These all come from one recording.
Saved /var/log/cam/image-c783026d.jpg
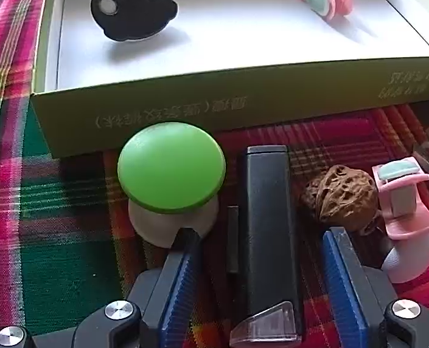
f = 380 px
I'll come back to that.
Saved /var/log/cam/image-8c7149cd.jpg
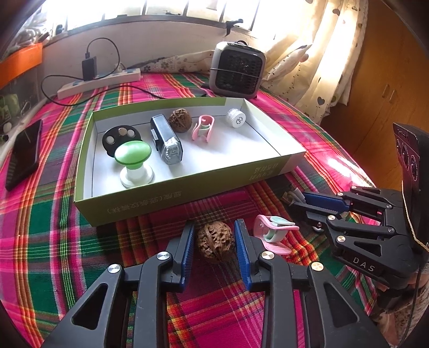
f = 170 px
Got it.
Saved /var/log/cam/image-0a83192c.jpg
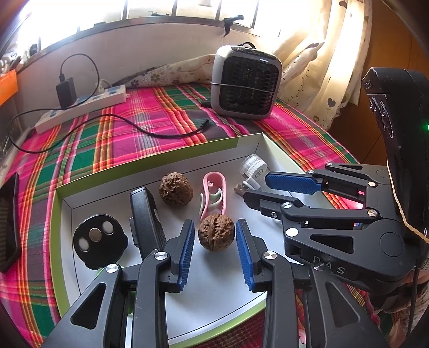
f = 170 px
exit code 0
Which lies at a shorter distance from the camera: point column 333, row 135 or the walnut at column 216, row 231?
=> the walnut at column 216, row 231
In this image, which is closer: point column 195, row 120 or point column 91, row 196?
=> point column 91, row 196
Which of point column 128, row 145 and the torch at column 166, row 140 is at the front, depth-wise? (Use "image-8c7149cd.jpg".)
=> point column 128, row 145
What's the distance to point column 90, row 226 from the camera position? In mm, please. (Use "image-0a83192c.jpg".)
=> 96 millimetres
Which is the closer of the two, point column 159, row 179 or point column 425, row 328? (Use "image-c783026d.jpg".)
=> point column 425, row 328
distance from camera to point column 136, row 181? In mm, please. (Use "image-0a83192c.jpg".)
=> 150 millimetres
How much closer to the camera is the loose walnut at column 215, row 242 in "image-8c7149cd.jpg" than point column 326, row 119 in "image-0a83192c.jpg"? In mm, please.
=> 589 millimetres
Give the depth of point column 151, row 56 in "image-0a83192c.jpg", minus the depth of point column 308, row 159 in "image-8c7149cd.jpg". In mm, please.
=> 97 millimetres
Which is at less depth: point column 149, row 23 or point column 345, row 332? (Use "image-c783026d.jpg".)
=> point column 345, row 332
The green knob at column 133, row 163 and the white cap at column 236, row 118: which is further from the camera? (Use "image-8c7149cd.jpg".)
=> the white cap
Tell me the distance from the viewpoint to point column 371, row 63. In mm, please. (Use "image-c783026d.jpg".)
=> 144 millimetres
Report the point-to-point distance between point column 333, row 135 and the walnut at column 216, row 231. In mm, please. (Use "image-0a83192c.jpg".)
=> 1032 millimetres
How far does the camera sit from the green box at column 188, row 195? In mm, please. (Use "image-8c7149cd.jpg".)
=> 133 millimetres
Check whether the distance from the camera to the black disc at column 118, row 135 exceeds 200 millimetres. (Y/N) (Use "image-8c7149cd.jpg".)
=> N
